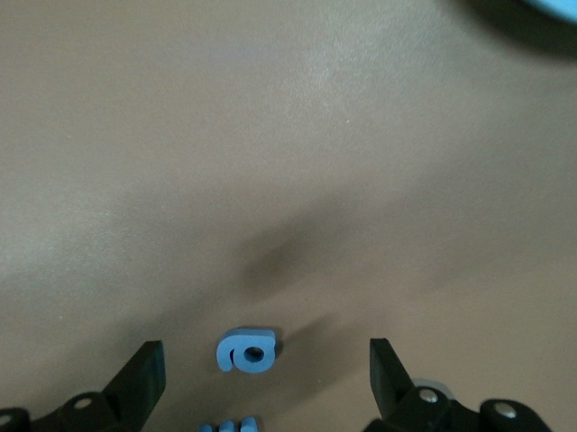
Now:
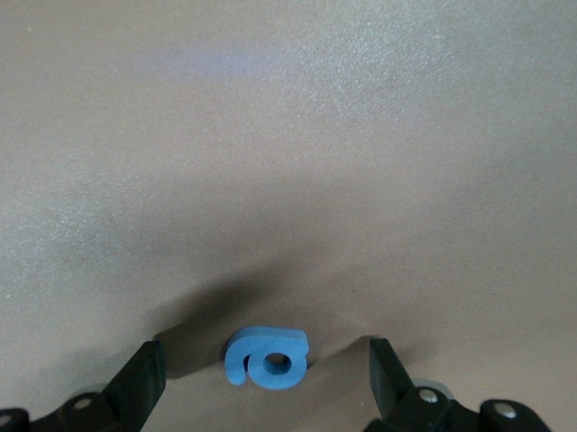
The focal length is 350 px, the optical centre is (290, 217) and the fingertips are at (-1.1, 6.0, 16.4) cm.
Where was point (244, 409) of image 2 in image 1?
[233, 388]
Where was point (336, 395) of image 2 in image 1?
[300, 375]
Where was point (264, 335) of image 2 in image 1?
[244, 335]
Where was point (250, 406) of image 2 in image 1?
[237, 386]
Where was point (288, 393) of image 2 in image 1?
[264, 375]
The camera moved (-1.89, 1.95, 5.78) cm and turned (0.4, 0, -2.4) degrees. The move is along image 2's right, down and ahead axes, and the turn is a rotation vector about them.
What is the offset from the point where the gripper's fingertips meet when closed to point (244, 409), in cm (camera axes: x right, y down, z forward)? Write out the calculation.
Same point in image 1: (233, 388)
Lens distortion: small
Without the rotation = (233, 388) rotated by (-0.4, 0, 2.4) degrees = (226, 388)
Disparity in y = 388 - 409 = -21 px
Pixels from centre = 388 - 217 = 171 px
Depth = (focal length * move down - pixels from centre * move ahead) / disparity = (350 * 1.95 - 171 * 5.78) / (-21) = (682.5 - 988.38) / (-21) = -305.88 / (-21) = 14.6 cm
Right of the camera = (x - centre x) * depth / focal length = (244 - 290) * 14.6 / 350 = -1.9 cm
Down from the camera = (y - centre y) * depth / focal length = (409 - 217) * 14.6 / 350 = 8.0 cm
From the fingertips = (right, down, depth) - fingertips = (-1.9, 8.0, 14.6) - (-1.1, 6.0, 16.4) = (-0.8, 2.0, -1.8) cm
Would closing now pinch that exact spot? no
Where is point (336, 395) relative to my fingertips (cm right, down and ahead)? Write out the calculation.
Same point in image 1: (300, 375)
Lens distortion: small
Without the rotation = (300, 375) rotated by (-0.4, 0, 2.4) degrees = (293, 378)
Disparity in x = 293 - 336 = -43 px
Pixels from centre = 293 - 290 = 3 px
Depth = (focal length * move right - pixels from centre * move ahead) / disparity = (350 * (-1.89) - 3 * 5.78) / (-43) = (-661.5 - 17.34) / (-43) = -678.84 / (-43) = 15.8 cm
Right of the camera = (x - centre x) * depth / focal length = (336 - 290) * 15.8 / 350 = 2.1 cm
Down from the camera = (y - centre y) * depth / focal length = (395 - 217) * 15.8 / 350 = 8.0 cm
From the fingertips = (right, down, depth) - fingertips = (2.1, 8.0, 15.8) - (-1.1, 6.0, 16.4) = (3.2, 2.0, -0.6) cm
Would closing now pinch that exact spot? no
